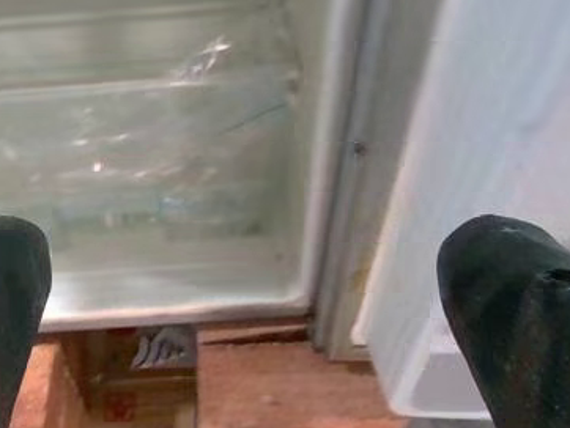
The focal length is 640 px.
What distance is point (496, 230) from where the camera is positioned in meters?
0.098

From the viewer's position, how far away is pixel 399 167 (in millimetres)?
433

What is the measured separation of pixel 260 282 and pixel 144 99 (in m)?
0.234

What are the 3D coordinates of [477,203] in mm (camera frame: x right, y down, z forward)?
(104, -6, 367)

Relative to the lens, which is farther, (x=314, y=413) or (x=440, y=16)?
(x=314, y=413)

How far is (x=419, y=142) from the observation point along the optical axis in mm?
407

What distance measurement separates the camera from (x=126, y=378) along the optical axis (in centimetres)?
88.0

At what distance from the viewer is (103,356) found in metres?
0.898

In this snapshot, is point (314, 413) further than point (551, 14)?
Yes

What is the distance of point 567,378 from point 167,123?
55.4cm

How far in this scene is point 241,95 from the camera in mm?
587

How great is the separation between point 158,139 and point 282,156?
0.123 meters

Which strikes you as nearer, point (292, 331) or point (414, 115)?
point (414, 115)

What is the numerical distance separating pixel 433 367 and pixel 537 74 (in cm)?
32.9

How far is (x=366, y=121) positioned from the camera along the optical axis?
439 mm

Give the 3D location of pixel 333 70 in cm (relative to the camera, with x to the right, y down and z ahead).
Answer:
(3.0, -9.5, 43.3)

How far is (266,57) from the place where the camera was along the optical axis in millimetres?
574

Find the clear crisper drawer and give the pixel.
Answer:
(95, 107)
